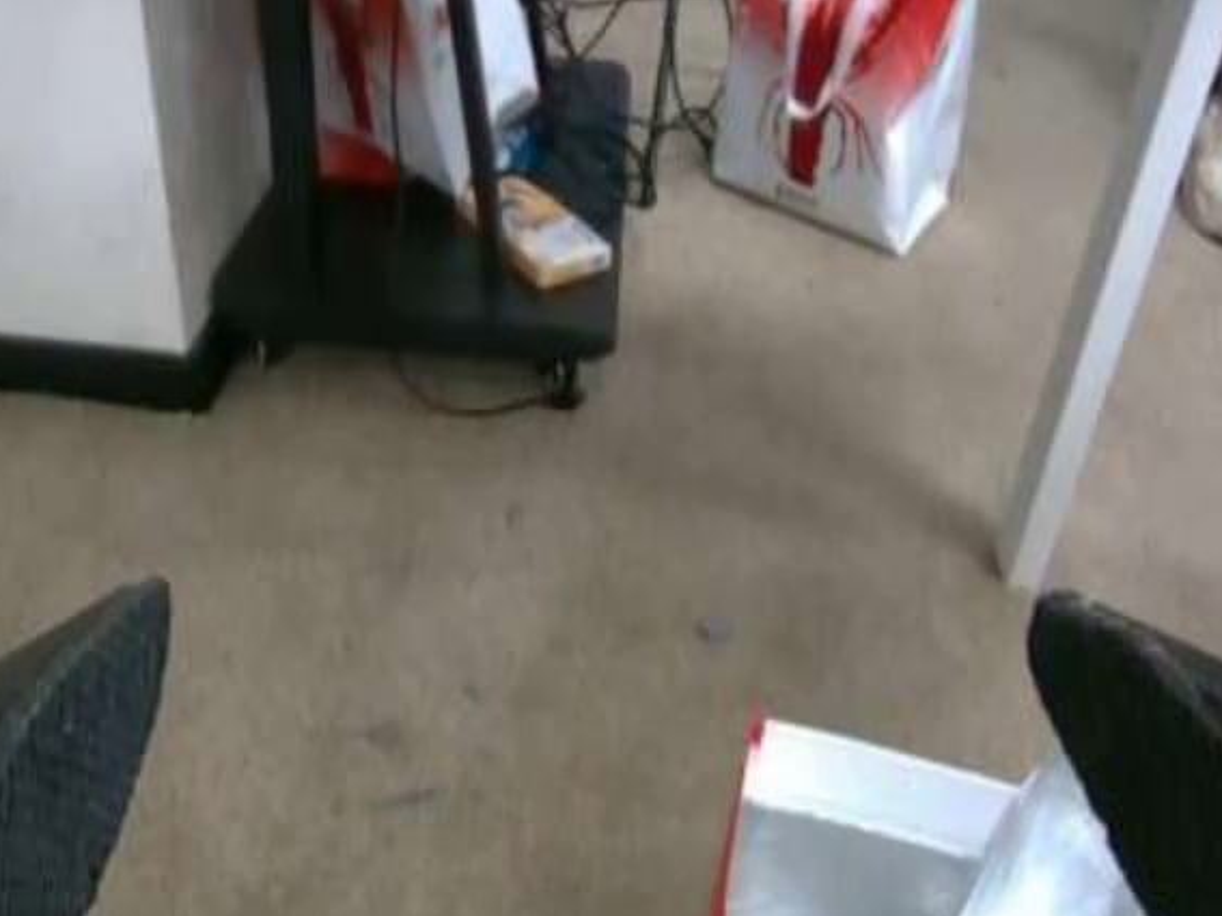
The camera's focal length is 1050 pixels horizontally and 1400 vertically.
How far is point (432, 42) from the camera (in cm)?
103.1
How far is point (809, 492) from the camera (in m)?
1.01
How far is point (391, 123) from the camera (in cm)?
115.8
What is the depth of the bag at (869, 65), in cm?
131.9
